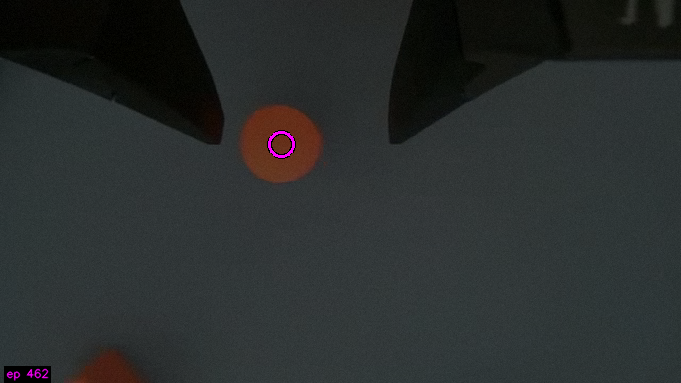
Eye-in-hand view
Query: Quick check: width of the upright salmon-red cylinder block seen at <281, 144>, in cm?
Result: I'd put it at 3.1 cm.
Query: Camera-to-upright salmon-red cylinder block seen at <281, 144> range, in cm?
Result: About 12.9 cm from the camera.
